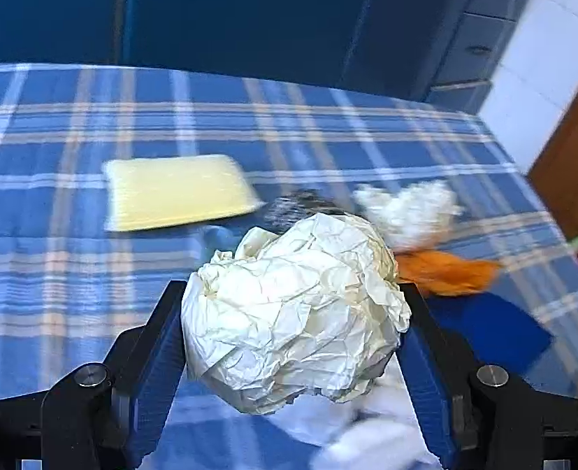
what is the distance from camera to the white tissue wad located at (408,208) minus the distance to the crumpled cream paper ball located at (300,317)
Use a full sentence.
The extra depth of the white tissue wad located at (408,208) over the crumpled cream paper ball located at (300,317) is 15.8 cm.
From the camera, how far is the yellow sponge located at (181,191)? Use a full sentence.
From the viewpoint of this photo, the yellow sponge located at (181,191) is 24.8 cm away.
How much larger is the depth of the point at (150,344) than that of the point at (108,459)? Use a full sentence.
The extra depth of the point at (150,344) over the point at (108,459) is 2.4 cm.
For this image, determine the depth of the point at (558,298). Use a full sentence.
Relative to the camera, the point at (558,298) sits at a depth of 28.2 cm.
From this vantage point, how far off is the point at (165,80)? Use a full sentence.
Relative to the camera, the point at (165,80) sits at a depth of 35.6 cm.
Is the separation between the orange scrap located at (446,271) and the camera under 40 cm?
Yes
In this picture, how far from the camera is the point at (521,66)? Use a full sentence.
The depth of the point at (521,66) is 121.3 cm.
